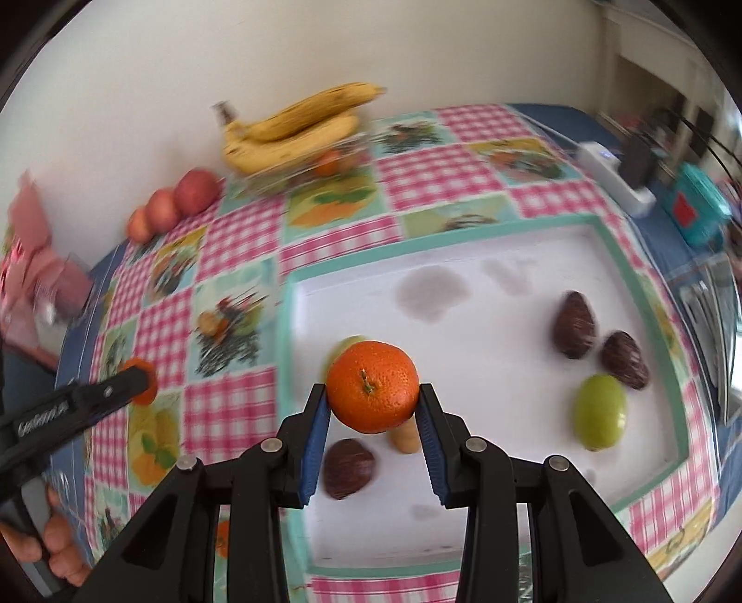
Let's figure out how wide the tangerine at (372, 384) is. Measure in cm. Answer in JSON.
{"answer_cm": 3.5}
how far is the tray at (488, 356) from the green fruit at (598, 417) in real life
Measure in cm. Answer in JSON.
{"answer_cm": 9.2}
